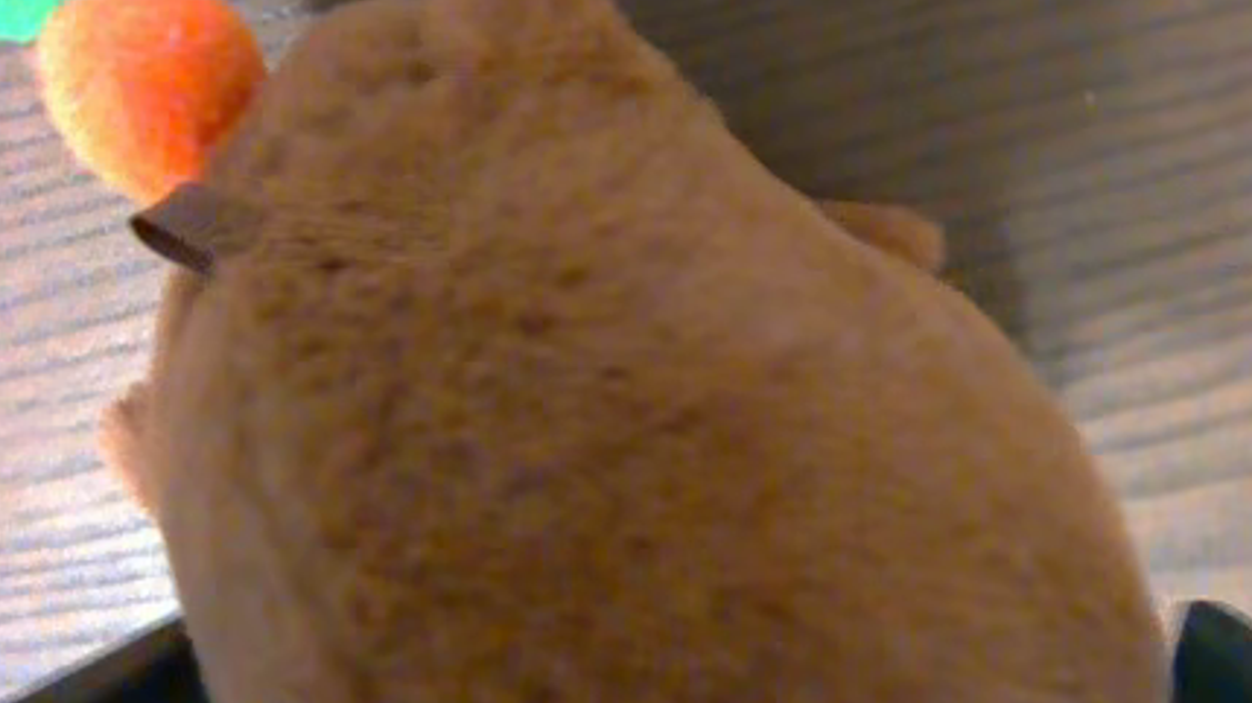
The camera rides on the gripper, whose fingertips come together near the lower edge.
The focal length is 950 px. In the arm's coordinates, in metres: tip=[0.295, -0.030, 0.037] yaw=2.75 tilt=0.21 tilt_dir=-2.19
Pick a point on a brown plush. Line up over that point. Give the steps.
Brown plush: pixel (617, 482)
Spot straight below the gripper: (719, 670)
Gap right in the picture ≈ -0.009 m
Gap up in the picture ≈ 0.025 m
Picture right, in the arm's axes = (cos(yaw), sin(yaw)) = (cos(2.75), sin(2.75)) = (-0.924, 0.382)
Picture up, in the arm's axes = (-sin(yaw), cos(yaw)) = (-0.382, -0.924)
Move = gap right × picture right + gap up × picture up = -0.009 × (-0.924, 0.382) + 0.025 × (-0.382, -0.924) = (-0.001, -0.027) m
Goal = tip + move = (0.295, -0.030) + (-0.001, -0.027) = (0.294, -0.057) m
Distance to move = √((-0.001)² + (-0.027)²) = 0.027 m
Lined up before the move (within 0.02 m)? 0.027 ≥ 0.02, so no
